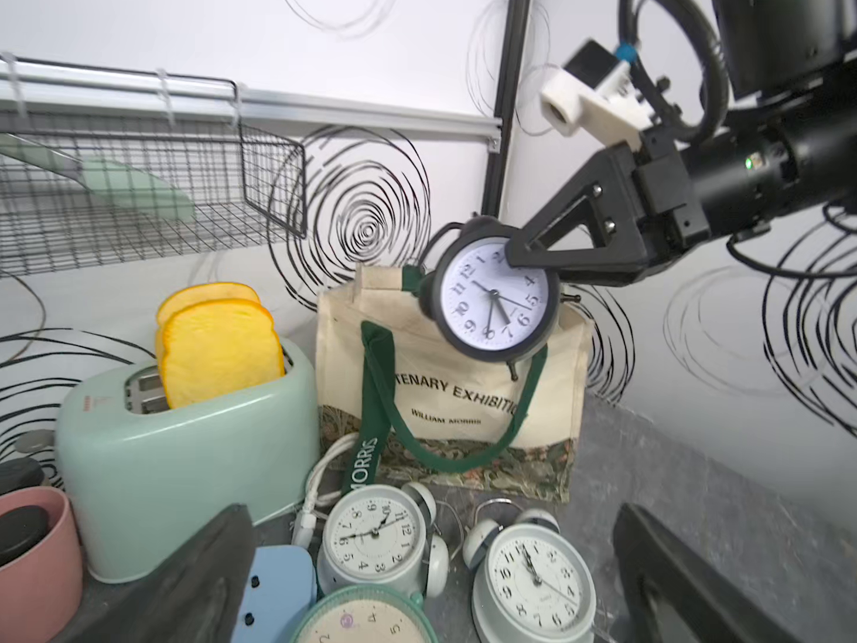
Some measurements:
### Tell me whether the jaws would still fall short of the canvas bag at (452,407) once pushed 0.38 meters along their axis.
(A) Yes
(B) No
(B)

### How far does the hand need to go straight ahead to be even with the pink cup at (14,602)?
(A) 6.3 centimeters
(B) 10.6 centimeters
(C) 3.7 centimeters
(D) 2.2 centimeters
(B)

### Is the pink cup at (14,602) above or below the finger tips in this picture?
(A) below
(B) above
(A)

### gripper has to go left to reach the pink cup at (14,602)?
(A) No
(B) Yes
(B)

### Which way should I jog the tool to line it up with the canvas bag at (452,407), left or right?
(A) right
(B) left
(A)

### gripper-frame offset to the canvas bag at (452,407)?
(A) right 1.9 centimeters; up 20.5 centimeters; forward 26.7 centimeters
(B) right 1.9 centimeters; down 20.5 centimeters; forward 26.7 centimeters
(B)

